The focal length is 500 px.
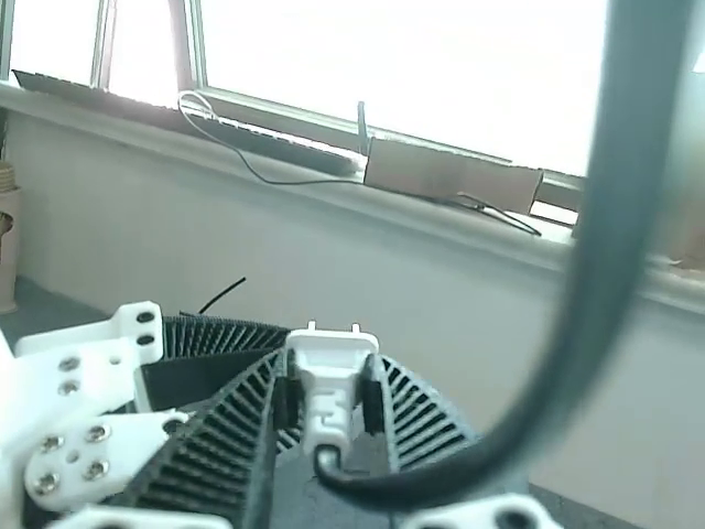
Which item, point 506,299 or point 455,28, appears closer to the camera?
point 506,299

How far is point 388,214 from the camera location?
0.571 metres

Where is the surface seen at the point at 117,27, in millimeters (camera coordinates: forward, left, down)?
(856, 426, -409)

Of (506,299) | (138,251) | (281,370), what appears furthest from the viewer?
(138,251)

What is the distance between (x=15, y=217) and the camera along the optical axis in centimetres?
76.9

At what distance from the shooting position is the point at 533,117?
75.1 cm

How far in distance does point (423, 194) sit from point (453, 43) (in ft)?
1.021

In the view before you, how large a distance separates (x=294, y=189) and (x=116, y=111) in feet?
0.973

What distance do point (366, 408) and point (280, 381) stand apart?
2.1 centimetres

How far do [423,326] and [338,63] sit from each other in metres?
0.492

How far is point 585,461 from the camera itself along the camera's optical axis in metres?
0.540

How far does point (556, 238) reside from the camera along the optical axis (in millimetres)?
527

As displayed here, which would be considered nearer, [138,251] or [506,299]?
[506,299]

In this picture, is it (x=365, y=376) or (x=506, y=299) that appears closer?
(x=365, y=376)

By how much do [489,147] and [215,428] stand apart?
75.1 cm

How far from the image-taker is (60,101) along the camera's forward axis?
0.724 metres

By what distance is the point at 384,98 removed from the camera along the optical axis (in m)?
0.814

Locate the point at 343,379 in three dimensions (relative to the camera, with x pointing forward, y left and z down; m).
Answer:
(0.122, 0.005, 0.028)

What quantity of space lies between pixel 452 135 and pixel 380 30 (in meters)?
0.202

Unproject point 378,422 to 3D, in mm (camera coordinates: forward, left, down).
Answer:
(113, -3, 36)

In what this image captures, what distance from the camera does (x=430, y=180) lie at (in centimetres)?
59.4

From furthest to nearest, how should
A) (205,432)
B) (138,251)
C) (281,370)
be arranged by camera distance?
(138,251), (281,370), (205,432)

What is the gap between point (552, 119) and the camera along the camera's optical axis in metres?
0.744
